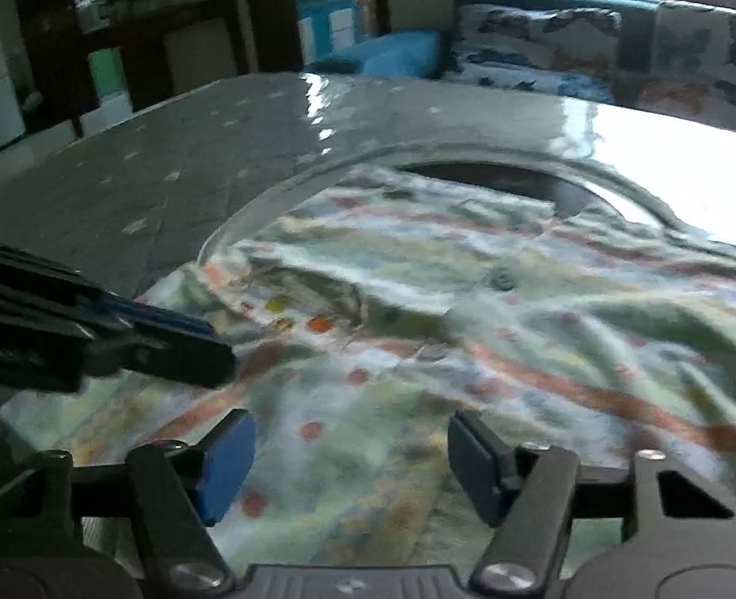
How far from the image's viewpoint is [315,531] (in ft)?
0.513

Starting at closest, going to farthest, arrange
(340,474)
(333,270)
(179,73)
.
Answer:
(340,474) < (333,270) < (179,73)

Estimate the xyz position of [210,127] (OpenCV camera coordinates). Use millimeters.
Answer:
(-186, -204, 587)

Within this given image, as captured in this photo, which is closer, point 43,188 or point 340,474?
point 340,474

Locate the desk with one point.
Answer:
[209,141]

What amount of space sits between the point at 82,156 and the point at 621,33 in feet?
5.570

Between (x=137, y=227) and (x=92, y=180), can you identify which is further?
(x=92, y=180)

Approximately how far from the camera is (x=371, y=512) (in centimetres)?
16.1

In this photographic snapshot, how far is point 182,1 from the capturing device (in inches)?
104.10

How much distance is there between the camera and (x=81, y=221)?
0.411m

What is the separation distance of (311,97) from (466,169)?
31.5 centimetres

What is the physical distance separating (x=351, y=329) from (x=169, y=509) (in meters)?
0.191

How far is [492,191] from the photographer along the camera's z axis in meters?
0.373

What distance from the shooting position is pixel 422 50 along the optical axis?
5.562 feet

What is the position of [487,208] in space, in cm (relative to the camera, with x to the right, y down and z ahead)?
(8.1, -6.2, 35.2)

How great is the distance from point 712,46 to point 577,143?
1420mm

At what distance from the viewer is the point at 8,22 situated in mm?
3498

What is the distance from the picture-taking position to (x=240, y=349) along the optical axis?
0.745 feet
